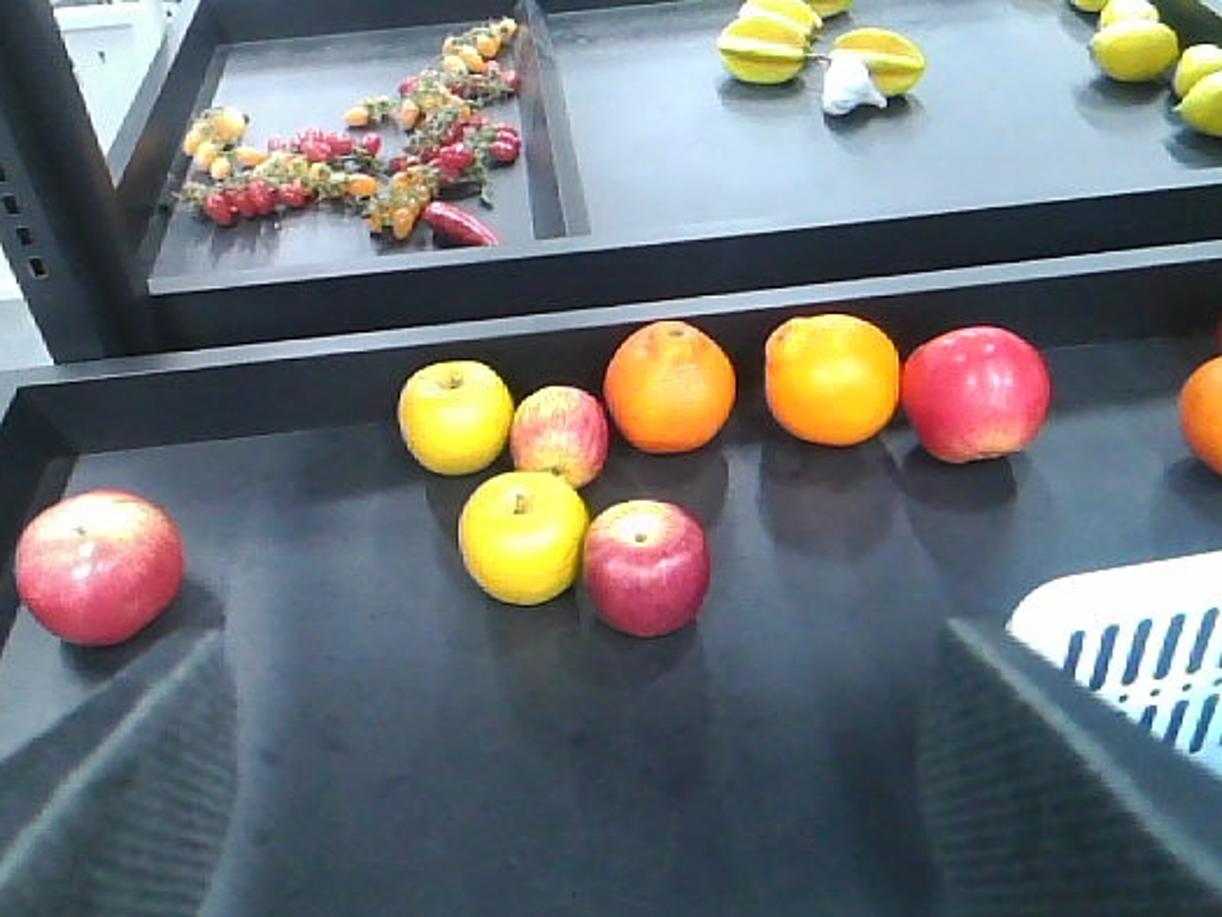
Operator: Which image half, left or right, should the arm drop a lid in so it shares a side with the dark red apple?
Robot: left
Operator: Would a robot be mistaken if it reported that the orange near (669, 380) appears left of the dark red apple in the camera image?
Robot: yes
